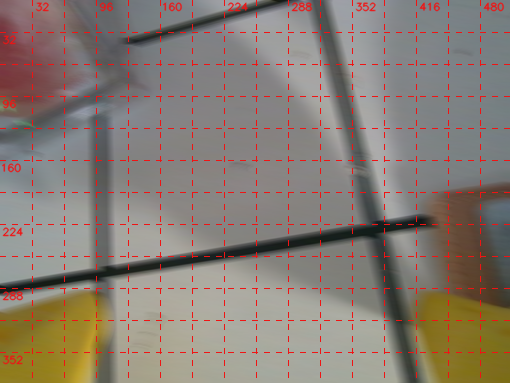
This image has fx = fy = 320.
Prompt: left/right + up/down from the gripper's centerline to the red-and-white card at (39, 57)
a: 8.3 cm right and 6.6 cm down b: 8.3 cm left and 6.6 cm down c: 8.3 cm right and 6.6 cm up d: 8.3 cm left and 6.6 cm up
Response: d

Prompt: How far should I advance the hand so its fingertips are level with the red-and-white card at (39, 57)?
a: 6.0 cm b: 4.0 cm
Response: a

